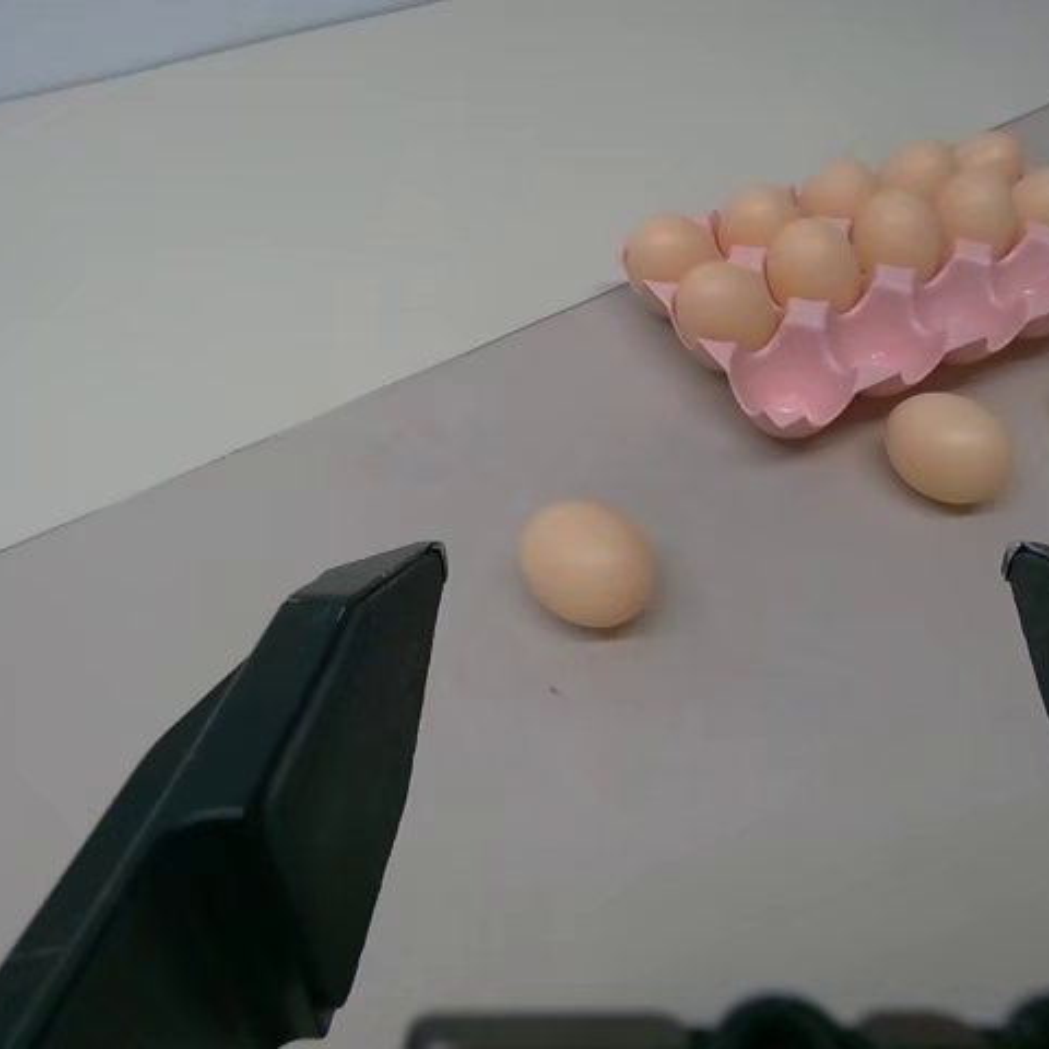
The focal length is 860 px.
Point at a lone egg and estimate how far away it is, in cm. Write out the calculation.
Position in the image: (588, 564)
Edges: (519, 566), (656, 566)
Span in pixels = 656 − 519 = 137 px
Real span ≈ 4.3 cm
Depth = focal length × real span ÷ span in pixels = 860 × 4.3 ÷ 137 = 27.0 cm
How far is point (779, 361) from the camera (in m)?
0.342
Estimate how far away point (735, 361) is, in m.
0.334
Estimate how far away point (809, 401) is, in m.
0.338
